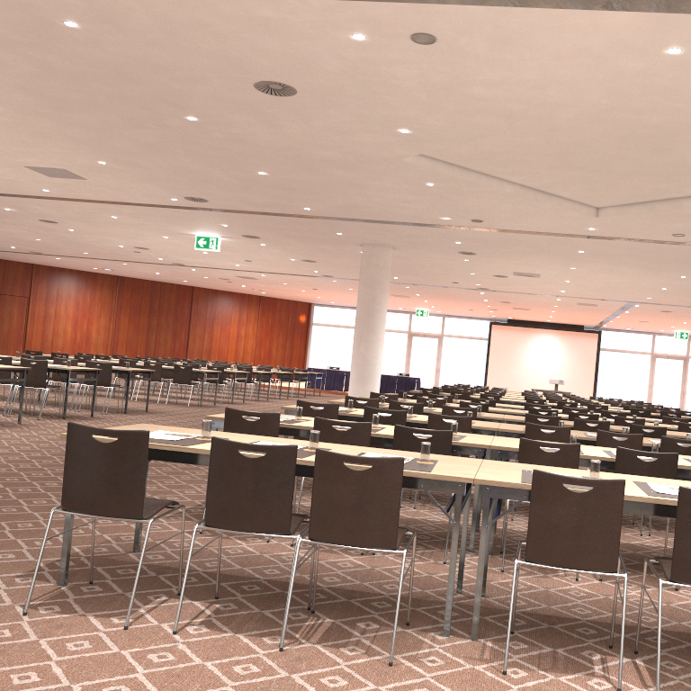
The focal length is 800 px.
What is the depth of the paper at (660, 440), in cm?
822.9
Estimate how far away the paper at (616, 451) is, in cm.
633.6
